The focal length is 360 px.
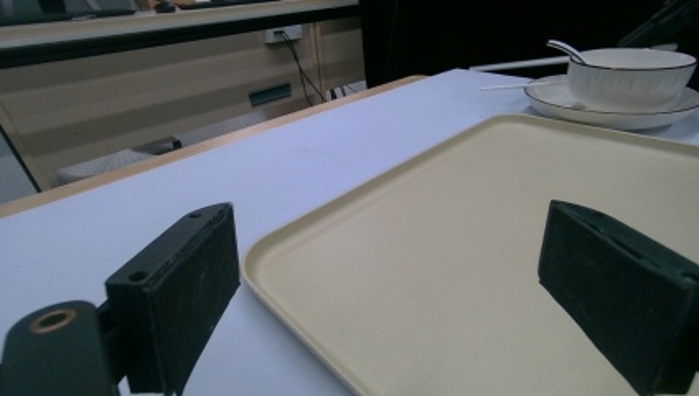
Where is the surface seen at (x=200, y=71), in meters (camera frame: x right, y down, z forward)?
(-0.546, -0.462, 1.301)

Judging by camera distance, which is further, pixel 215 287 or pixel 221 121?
pixel 221 121

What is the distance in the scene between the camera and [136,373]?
63 millimetres

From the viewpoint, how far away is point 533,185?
1.006 ft

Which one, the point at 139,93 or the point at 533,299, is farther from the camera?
the point at 139,93

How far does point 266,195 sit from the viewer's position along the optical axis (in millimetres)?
330

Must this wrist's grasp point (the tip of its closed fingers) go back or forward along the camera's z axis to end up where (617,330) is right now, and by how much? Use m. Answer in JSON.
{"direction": "back", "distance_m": 0.041}

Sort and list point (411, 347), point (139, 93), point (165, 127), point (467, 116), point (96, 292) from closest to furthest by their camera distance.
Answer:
point (411, 347), point (96, 292), point (467, 116), point (139, 93), point (165, 127)

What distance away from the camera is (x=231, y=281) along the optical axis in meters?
0.093

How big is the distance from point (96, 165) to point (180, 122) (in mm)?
313

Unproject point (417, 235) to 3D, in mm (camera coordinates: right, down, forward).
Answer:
(49, 27, 259)

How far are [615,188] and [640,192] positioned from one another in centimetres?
1.6

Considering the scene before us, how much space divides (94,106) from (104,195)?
1021 mm

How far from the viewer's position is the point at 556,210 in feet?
0.295

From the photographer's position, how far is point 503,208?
0.918 ft

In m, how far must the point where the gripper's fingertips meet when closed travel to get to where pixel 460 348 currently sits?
0.104

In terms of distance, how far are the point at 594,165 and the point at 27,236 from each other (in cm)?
50.3

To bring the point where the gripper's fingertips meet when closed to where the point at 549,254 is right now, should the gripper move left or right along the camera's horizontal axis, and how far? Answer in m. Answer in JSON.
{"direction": "right", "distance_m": 0.043}

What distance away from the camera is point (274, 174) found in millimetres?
368

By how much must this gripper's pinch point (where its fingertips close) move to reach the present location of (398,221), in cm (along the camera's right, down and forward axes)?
(2.7, 1.1, 16.2)

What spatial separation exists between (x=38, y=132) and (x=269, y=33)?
0.825m

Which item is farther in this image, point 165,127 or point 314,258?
point 165,127

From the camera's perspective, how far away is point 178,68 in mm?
1251

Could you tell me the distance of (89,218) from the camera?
1.041 feet

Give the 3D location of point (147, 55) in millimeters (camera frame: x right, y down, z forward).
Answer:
(-672, -475, 1180)

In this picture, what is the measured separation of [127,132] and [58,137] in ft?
0.627

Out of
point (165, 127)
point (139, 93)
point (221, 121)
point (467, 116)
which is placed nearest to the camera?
point (467, 116)
